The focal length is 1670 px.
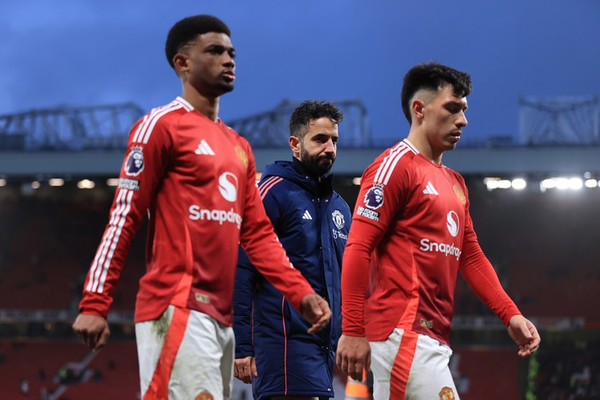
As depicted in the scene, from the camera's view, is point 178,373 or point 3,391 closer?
point 178,373

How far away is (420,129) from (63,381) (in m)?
39.7

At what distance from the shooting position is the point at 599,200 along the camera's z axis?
5275 centimetres

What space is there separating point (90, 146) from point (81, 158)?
1082 millimetres

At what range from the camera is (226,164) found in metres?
6.11

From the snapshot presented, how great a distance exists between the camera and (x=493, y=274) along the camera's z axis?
816cm

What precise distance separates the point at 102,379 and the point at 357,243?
131 feet

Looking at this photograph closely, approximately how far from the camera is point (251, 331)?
8836 millimetres

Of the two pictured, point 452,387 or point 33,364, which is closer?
point 452,387

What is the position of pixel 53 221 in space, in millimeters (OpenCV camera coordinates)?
(-8315, 723, 56375)

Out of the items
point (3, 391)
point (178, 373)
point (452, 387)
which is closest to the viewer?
point (178, 373)

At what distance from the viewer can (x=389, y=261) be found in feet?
23.8

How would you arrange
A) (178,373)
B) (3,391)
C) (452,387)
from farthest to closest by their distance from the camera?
(3,391) → (452,387) → (178,373)

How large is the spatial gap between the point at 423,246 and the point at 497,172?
41.2 m

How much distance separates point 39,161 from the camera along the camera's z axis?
165 feet

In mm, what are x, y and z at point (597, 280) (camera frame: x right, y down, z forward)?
(8997, 2434, 50469)

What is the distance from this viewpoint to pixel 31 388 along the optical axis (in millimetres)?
45812

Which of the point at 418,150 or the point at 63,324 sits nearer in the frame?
the point at 418,150

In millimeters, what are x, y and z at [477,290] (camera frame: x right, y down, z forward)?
(871, 445, 8180)

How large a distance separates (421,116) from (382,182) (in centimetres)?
64

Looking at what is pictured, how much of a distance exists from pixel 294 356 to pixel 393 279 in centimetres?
156

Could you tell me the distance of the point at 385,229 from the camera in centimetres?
714

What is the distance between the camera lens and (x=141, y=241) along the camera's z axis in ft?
177
